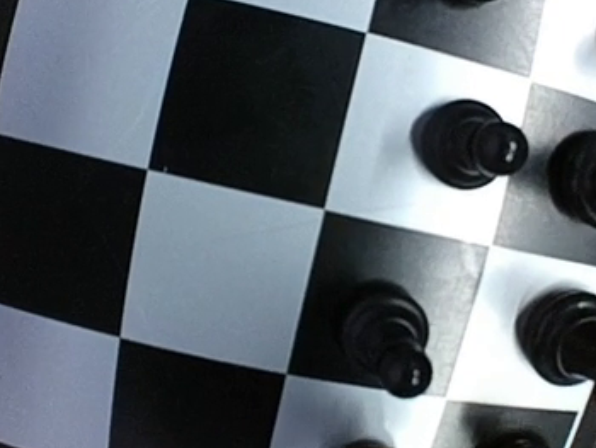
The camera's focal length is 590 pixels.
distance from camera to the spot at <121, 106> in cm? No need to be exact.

Approx. 10 centimeters.

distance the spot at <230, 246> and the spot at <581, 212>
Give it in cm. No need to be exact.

Approx. 6 centimeters.

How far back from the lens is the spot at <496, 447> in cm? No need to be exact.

Approx. 11 centimeters.

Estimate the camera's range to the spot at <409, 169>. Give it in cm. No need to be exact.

Approx. 10 centimeters.

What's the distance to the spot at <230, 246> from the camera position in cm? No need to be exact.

Approx. 10 centimeters.

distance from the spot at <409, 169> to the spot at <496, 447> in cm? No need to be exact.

Approx. 6 centimeters.

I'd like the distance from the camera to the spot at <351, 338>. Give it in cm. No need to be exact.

Approx. 10 centimeters.

